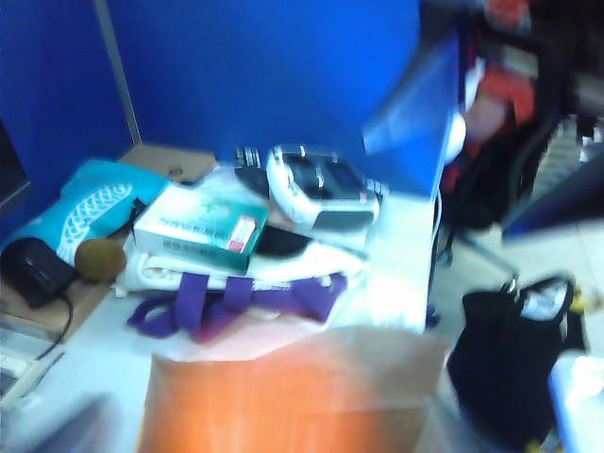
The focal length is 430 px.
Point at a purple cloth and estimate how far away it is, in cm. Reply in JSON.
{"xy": [202, 311], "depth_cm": 52.9}
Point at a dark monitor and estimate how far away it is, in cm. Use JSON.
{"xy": [15, 186], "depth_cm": 47.1}
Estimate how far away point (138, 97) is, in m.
0.817
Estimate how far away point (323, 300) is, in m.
0.549
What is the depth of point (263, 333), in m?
0.548
